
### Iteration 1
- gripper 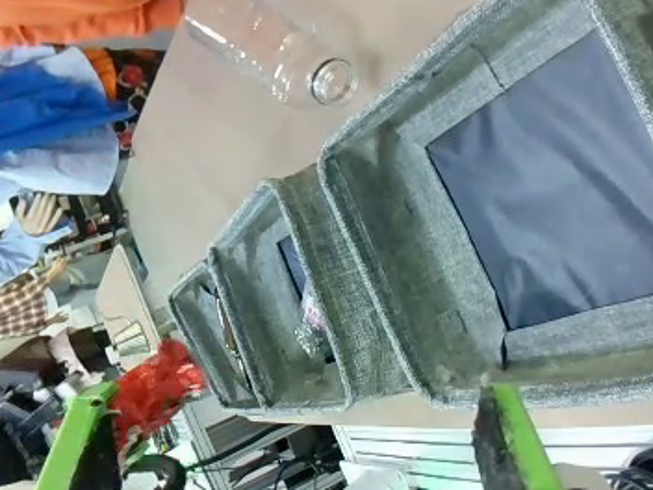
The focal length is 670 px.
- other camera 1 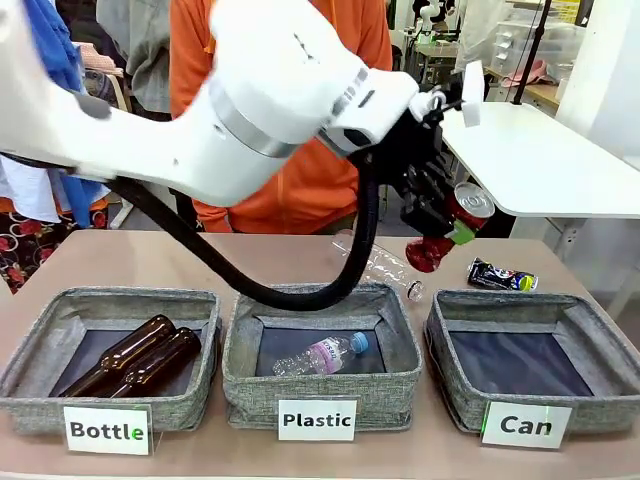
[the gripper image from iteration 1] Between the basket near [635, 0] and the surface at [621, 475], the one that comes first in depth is the basket near [635, 0].
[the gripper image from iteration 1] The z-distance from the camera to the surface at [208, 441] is 236 cm.

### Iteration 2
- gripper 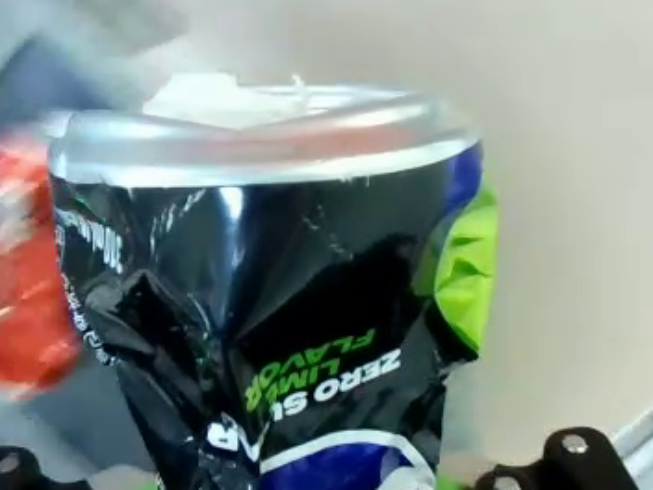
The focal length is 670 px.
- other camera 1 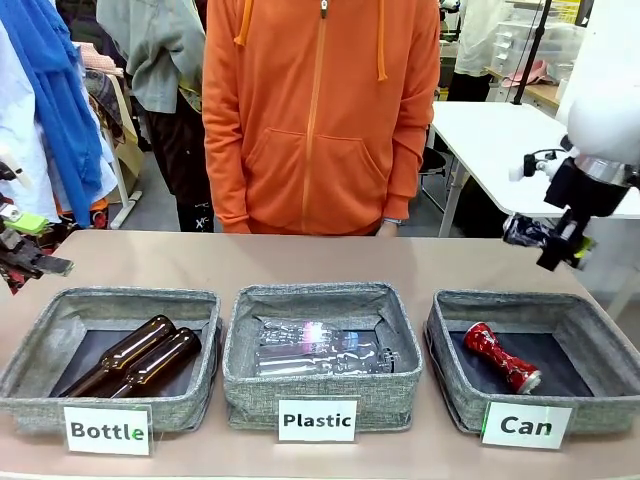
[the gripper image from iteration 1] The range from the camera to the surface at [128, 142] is 139 cm.
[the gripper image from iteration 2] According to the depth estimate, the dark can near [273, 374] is 9 cm from the camera.
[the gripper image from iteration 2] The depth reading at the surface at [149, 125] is 9 cm.
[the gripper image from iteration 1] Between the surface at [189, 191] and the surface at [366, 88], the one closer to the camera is the surface at [366, 88].
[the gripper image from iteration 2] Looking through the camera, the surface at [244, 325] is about 8 cm away.
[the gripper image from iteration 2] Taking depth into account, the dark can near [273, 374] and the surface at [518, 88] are 24 cm apart.
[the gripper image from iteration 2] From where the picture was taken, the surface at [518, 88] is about 29 cm away.
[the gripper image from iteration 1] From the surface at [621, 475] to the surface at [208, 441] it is 195 cm.
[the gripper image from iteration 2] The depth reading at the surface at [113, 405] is 32 cm.
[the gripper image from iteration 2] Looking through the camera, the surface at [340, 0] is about 27 cm away.
